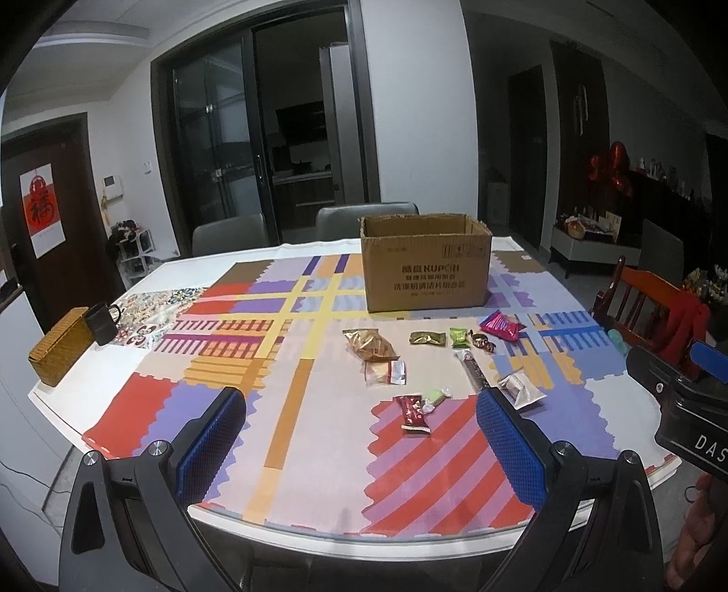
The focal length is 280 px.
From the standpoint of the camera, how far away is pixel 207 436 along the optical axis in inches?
2.97

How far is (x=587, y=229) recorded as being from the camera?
176.0 centimetres

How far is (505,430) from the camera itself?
0.270 feet

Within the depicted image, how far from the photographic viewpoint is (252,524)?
21.3 centimetres

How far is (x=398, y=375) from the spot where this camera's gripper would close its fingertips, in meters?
0.27

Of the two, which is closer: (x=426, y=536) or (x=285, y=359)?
(x=426, y=536)

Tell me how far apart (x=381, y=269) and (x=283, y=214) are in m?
3.47

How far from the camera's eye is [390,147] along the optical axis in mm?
1383

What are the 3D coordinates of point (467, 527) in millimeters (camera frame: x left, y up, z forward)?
(-104, -211, 196)

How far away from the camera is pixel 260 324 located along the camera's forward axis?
54.2 centimetres

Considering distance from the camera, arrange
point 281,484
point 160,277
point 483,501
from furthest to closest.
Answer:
point 160,277 → point 281,484 → point 483,501

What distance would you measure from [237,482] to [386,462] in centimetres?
17.6

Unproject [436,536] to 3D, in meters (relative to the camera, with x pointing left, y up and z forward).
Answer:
(-0.072, -0.215, 0.195)

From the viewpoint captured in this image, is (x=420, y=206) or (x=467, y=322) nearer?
(x=467, y=322)

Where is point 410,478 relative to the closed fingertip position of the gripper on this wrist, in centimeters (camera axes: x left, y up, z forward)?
(-5.3, -14.5, 12.7)

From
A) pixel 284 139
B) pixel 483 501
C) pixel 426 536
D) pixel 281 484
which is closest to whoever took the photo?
pixel 426 536

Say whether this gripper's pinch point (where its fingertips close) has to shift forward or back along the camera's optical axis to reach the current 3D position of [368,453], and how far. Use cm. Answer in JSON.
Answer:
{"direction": "forward", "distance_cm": 16.0}

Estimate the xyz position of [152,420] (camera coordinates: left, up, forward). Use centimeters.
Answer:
(33.3, -17.7, 33.0)

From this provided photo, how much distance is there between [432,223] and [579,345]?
0.39 meters

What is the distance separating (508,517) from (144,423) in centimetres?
51.5

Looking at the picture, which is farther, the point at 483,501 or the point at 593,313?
the point at 593,313

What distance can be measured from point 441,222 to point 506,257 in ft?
0.96

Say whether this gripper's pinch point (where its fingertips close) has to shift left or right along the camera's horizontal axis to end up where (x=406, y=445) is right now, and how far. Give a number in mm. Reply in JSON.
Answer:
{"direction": "right", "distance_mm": 53}

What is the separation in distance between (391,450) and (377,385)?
106mm

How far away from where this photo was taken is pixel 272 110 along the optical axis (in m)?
2.92

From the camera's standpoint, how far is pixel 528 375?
1.167ft

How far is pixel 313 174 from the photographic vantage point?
327.0 centimetres
